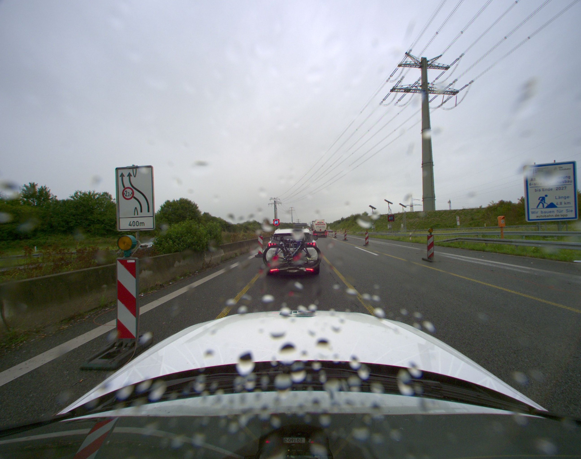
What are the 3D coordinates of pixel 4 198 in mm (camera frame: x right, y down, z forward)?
(-56421, -5621, 42325)

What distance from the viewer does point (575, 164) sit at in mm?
15507

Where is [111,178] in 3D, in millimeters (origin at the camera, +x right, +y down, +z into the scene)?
(-5699, -1516, 6780)

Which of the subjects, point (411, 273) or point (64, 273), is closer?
point (64, 273)

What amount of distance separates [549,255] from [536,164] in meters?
10.3

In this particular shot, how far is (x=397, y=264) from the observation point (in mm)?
9149

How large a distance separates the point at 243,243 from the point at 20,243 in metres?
49.7

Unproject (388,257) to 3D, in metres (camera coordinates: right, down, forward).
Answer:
(4.84, 1.50, 11.15)

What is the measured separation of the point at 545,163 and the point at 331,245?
16.8 m

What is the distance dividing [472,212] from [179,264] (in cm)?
6545

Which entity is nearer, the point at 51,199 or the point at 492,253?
the point at 492,253

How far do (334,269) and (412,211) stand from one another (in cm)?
6909

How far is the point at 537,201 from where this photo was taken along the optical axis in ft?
52.7

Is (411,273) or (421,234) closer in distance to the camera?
(411,273)

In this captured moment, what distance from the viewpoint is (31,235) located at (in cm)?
4008

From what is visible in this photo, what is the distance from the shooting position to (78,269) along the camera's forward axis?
179 inches

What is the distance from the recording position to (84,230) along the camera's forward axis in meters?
46.4

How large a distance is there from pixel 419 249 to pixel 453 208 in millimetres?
55804

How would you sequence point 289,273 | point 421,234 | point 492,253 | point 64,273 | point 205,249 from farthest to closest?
1. point 421,234
2. point 492,253
3. point 205,249
4. point 289,273
5. point 64,273

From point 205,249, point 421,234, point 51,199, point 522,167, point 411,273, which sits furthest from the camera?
point 51,199

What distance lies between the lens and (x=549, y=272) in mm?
6837

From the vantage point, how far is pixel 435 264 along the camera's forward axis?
376 inches

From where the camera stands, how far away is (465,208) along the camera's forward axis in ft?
182
